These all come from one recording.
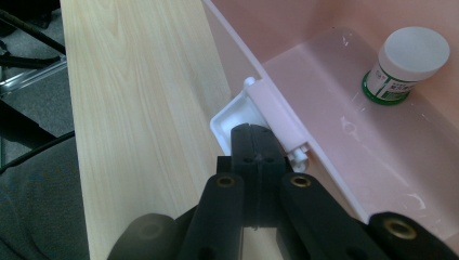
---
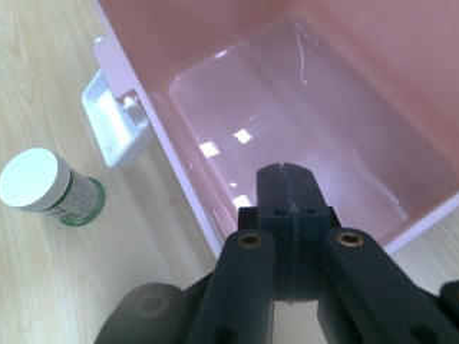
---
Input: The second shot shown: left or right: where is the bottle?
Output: left
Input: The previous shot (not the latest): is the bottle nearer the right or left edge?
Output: right
